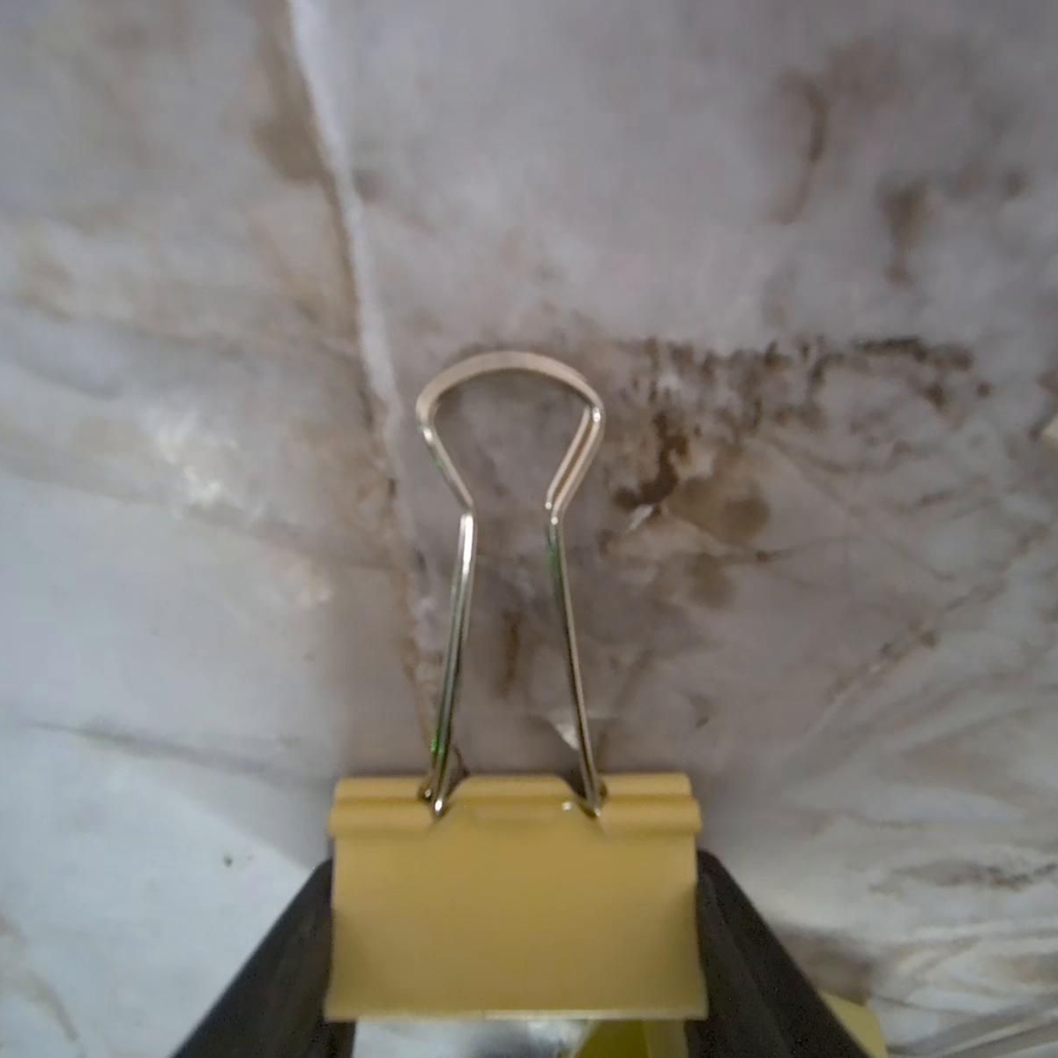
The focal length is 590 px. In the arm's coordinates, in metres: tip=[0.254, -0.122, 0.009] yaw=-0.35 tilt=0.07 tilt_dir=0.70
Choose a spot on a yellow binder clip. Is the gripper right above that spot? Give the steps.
Yellow binder clip: at (512, 887)
Spot straight below the gripper: (517, 886)
Error right in the picture ≈ -0.001 m
Error up in the picture ≈ 0.014 m
Picture right, in the arm's axes = (cos(yaw), sin(yaw)) = (cos(-0.35), sin(-0.35)) = (0.939, -0.343)
Picture up, in the arm's axes = (-sin(yaw), cos(yaw)) = (0.343, 0.939)
Move = error right × picture right + error up × picture up = -0.001 × (0.939, -0.343) + 0.014 × (0.343, 0.939) = (0.004, 0.013) m
Goal = tip + move = (0.254, -0.122) + (0.004, 0.013) = (0.258, -0.109) m
Distance to move = √(0.004² + 0.013²) = 0.014 m
Lined up (within 0.02 m)? 0.014 < 0.02, so yes
